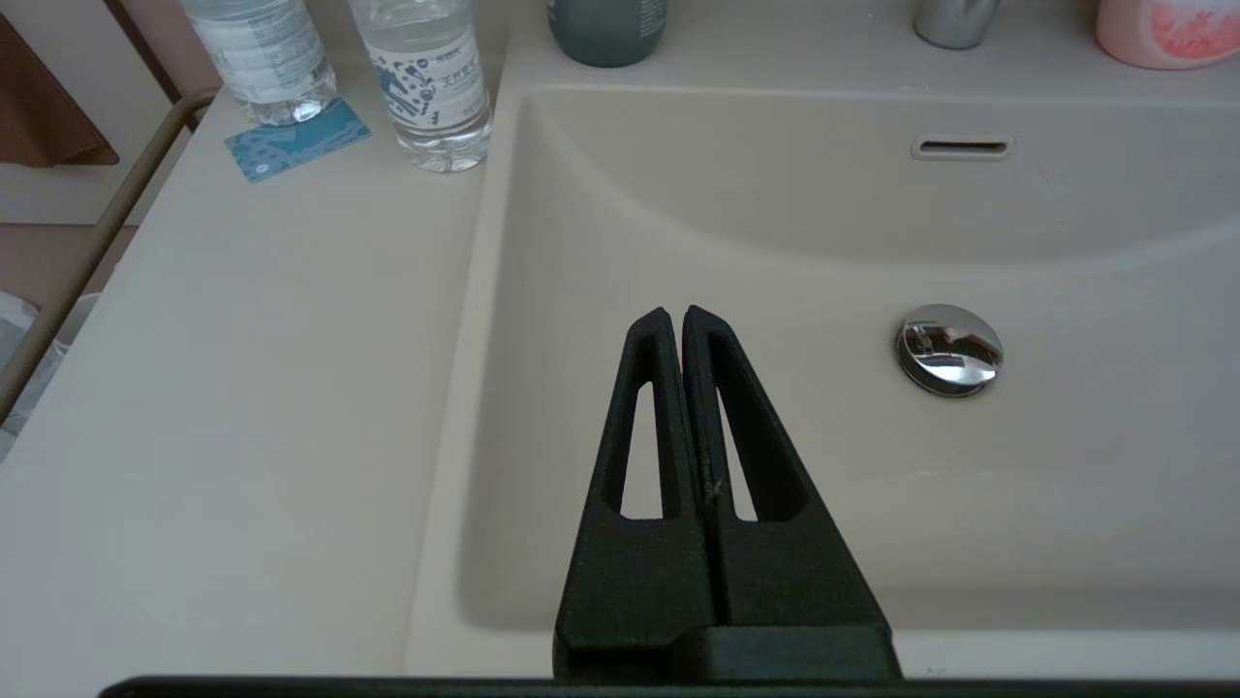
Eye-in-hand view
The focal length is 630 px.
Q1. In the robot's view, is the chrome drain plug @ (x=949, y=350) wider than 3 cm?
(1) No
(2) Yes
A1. 2

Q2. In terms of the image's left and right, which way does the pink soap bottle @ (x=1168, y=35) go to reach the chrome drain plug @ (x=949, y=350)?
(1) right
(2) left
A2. 2

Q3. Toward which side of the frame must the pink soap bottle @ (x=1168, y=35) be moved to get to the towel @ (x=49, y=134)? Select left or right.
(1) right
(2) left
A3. 2

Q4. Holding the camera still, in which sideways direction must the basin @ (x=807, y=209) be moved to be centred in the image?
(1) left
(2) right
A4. 1

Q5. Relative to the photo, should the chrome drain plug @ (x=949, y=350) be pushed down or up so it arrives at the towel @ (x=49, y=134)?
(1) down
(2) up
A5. 2

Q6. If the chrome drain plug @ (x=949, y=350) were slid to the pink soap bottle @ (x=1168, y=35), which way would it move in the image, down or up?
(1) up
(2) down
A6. 1

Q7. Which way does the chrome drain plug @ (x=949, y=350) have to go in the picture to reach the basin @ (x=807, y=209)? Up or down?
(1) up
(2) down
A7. 1

